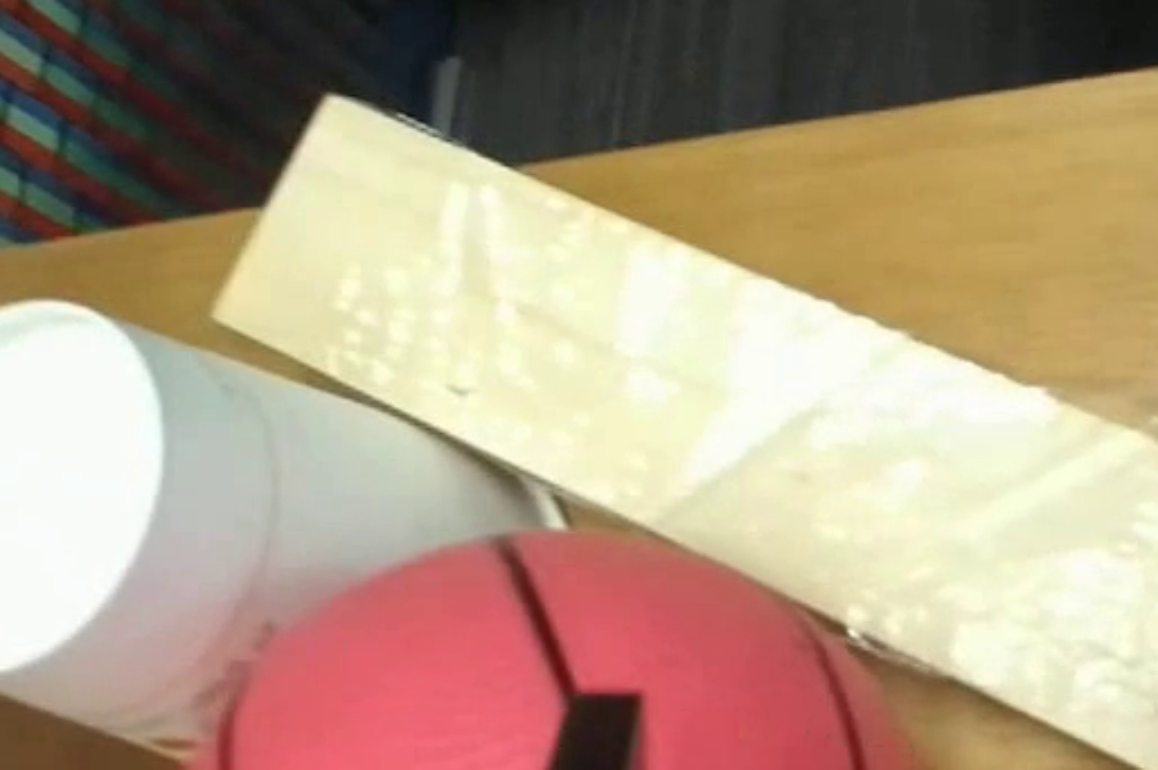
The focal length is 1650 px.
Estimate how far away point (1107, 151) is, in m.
0.323
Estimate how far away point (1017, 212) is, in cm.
32.7
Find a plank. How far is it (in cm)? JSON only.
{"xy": [1019, 543], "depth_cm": 28.7}
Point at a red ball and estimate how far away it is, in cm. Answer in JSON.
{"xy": [399, 712], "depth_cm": 21.6}
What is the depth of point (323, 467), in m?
0.281
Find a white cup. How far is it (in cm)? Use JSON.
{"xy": [129, 498], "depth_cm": 24.6}
